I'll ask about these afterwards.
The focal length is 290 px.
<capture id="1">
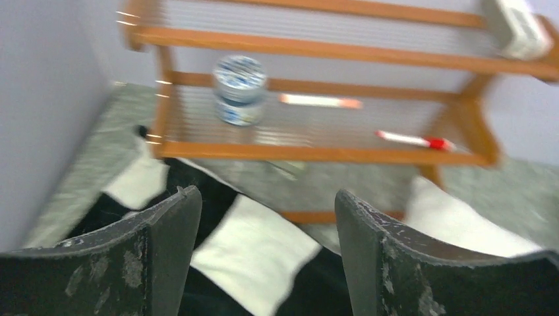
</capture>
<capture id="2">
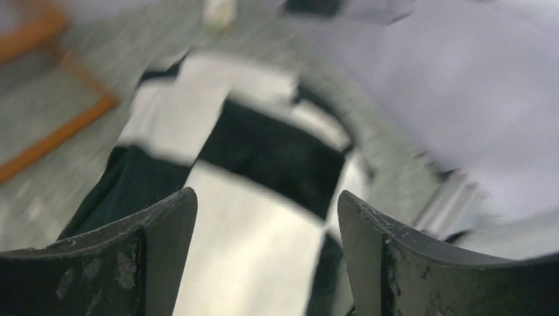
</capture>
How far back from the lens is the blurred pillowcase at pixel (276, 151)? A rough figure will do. 317 mm
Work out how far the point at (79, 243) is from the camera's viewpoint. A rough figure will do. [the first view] 76 mm
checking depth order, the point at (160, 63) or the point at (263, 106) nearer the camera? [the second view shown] The point at (263, 106)
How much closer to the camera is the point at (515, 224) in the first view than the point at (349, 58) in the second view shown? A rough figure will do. 128 mm
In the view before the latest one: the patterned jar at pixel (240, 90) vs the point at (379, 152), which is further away The point at (379, 152)
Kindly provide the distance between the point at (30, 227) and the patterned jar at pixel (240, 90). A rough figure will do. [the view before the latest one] 413 mm
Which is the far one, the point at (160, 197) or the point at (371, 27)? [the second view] The point at (371, 27)
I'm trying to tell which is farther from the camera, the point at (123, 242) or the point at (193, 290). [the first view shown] The point at (193, 290)
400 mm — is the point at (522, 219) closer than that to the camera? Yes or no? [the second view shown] No
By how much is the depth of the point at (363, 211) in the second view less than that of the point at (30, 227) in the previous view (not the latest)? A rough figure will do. 338 mm
